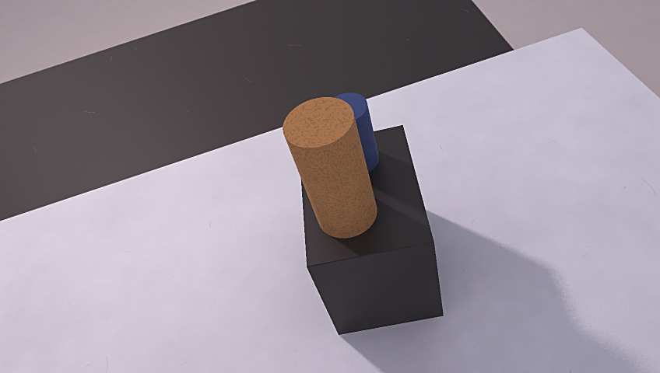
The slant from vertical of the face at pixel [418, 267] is 0 degrees.
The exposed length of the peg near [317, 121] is 2.7 inches.
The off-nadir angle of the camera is 42 degrees.
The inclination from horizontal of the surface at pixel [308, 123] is 0 degrees.
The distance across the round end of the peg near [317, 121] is 1.3 inches.
